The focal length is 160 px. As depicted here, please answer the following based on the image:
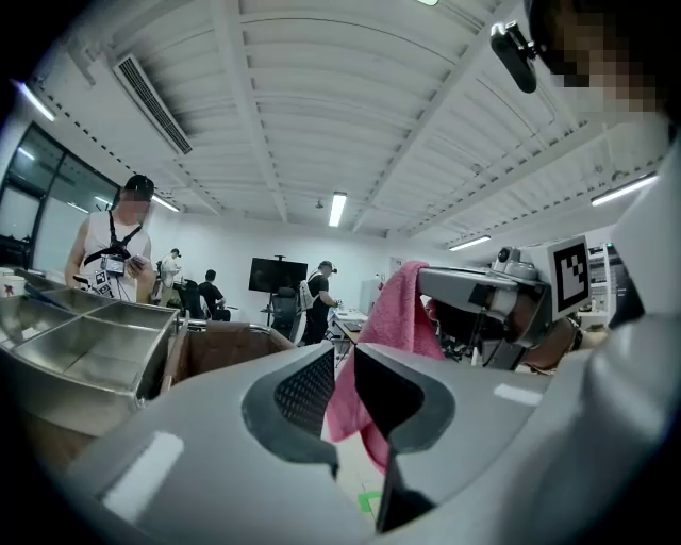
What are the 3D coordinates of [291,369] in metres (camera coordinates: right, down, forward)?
(-0.027, 0.052, 0.070)

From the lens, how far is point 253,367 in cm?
6.7

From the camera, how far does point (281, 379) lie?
0.062 m

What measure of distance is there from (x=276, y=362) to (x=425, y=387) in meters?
0.074

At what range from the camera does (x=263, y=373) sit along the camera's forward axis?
0.064 meters

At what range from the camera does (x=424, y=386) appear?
0.055 m

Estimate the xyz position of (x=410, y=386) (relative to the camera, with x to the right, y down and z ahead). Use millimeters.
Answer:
(30, 56, 60)

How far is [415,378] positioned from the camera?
0.061m

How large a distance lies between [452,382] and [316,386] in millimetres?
73

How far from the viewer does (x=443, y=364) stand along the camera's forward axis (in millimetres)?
66

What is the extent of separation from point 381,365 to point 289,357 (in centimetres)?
5.2

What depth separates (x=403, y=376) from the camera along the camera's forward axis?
0.065 metres

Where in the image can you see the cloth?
[399,310]

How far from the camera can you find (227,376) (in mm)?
57

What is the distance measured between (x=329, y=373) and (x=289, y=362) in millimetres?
33
